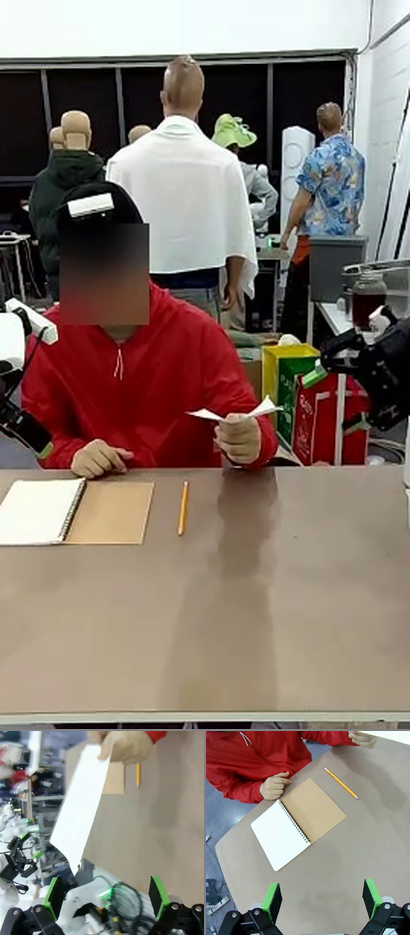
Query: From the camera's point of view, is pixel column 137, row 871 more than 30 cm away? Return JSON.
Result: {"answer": true}
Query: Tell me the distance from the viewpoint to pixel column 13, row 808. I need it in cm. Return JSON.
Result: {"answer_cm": 207}
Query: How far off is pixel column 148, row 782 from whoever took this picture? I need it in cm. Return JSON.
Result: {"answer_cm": 41}
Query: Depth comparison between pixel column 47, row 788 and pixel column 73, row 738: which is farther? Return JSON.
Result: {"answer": "pixel column 47, row 788"}
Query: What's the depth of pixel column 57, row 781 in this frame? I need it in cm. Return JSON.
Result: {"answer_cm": 322}
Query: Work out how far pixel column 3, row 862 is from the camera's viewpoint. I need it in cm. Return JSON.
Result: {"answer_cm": 40}
